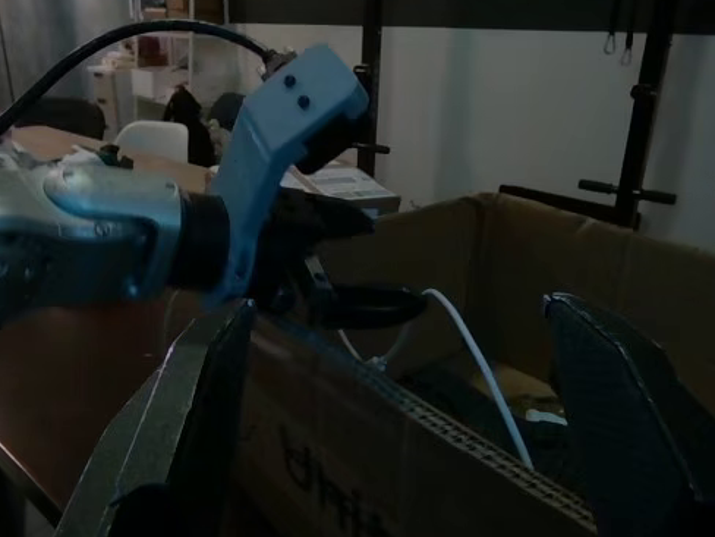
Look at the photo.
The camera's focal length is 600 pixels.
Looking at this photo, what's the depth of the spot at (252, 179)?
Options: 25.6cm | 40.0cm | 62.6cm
25.6cm
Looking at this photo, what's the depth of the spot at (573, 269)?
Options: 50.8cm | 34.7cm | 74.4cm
50.8cm
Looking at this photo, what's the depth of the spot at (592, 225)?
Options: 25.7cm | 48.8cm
48.8cm
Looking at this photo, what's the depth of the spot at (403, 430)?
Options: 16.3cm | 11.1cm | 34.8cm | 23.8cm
23.8cm
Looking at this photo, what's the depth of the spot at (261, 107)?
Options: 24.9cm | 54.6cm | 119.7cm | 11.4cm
24.9cm
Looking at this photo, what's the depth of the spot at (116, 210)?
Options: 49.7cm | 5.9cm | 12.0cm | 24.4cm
24.4cm
